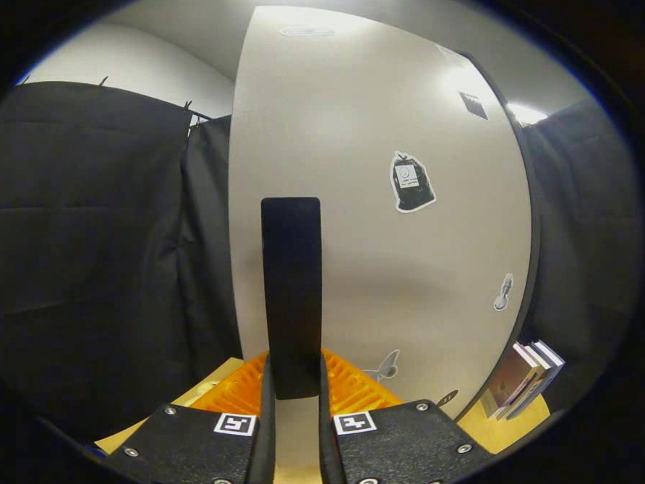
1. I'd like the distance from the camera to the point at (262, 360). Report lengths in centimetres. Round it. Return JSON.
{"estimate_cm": 12}
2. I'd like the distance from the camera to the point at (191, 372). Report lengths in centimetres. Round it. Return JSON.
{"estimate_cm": 75}
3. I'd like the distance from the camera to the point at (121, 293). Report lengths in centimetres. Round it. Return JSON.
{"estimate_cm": 59}
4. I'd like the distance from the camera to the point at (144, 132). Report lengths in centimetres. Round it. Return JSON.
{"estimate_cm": 70}
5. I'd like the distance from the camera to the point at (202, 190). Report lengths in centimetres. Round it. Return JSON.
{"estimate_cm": 89}
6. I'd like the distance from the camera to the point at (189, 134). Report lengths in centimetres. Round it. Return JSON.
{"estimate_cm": 94}
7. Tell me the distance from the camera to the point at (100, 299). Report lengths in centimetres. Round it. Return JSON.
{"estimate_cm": 51}
